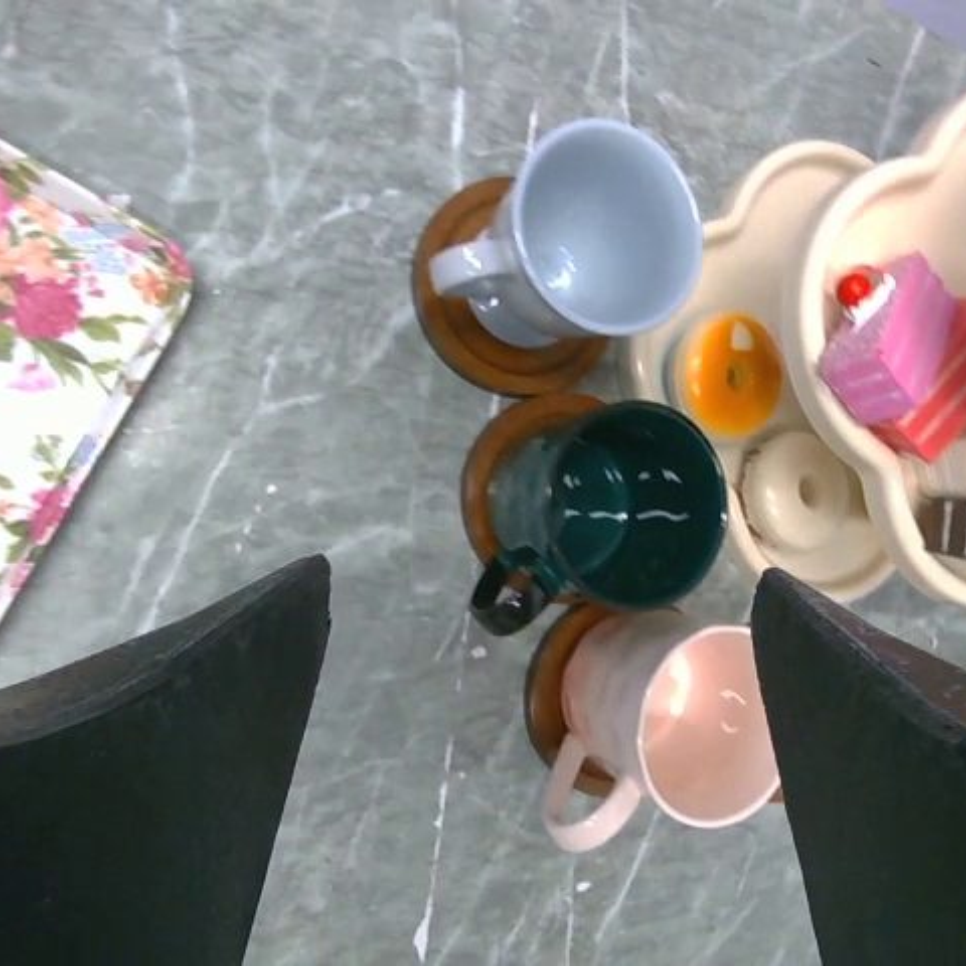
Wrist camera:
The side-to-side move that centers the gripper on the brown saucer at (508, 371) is 28 mm left.
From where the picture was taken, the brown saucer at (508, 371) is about 393 mm away.
